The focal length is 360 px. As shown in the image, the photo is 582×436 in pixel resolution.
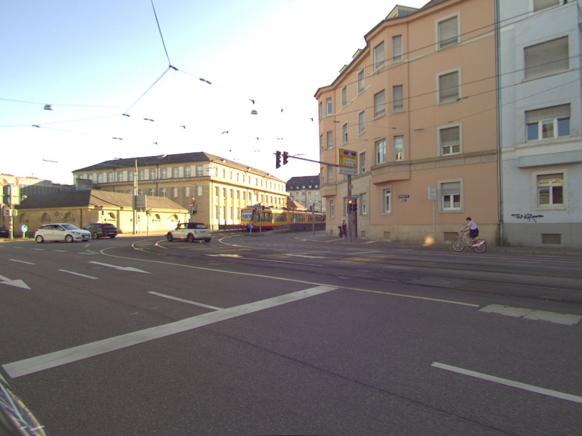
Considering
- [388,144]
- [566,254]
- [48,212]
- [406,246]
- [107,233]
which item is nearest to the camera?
[566,254]

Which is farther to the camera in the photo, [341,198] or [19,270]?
[341,198]

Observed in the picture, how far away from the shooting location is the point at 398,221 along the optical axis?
2482 cm

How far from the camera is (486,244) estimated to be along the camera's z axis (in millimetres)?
18603

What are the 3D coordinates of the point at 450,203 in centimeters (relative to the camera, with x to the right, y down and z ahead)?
(1171, -106, 2644)

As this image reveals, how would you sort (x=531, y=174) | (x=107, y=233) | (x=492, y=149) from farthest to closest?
(x=107, y=233), (x=492, y=149), (x=531, y=174)

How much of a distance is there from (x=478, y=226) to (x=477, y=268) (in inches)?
348

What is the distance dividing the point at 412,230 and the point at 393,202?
2384mm

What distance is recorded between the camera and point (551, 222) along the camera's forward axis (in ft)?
62.4

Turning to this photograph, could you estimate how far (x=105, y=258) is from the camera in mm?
15678

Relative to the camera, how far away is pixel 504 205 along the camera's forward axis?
67.2 feet

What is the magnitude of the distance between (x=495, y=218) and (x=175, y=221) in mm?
51354

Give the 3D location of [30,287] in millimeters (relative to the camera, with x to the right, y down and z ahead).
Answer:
(-6130, 1598, 8633)

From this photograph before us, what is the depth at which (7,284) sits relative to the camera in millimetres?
9127

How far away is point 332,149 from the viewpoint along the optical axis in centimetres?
3639

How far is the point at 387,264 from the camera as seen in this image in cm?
1254

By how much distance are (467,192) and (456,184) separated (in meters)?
0.85

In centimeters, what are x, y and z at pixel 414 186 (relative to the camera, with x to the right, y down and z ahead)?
(826, -203, 2413)

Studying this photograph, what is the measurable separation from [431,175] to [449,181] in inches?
48.4

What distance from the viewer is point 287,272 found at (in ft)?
33.3

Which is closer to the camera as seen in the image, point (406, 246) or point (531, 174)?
point (531, 174)

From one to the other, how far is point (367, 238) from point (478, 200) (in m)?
9.55

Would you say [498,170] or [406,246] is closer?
[498,170]
